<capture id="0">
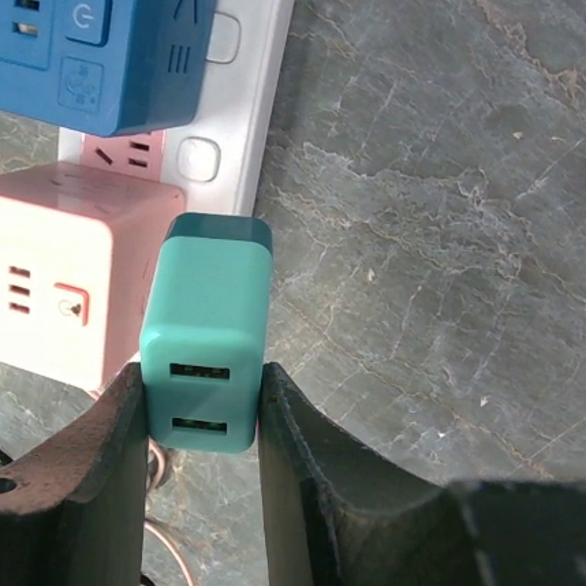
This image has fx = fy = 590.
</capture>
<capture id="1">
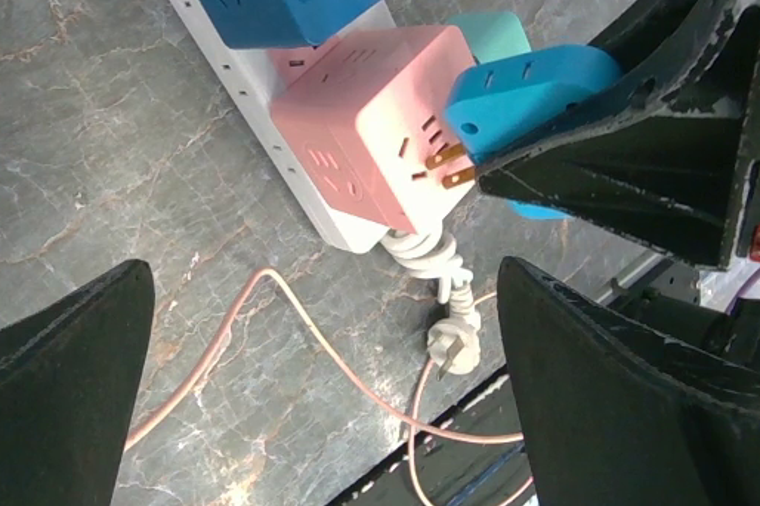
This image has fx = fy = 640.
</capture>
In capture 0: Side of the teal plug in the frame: left.
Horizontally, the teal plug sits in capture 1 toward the right.
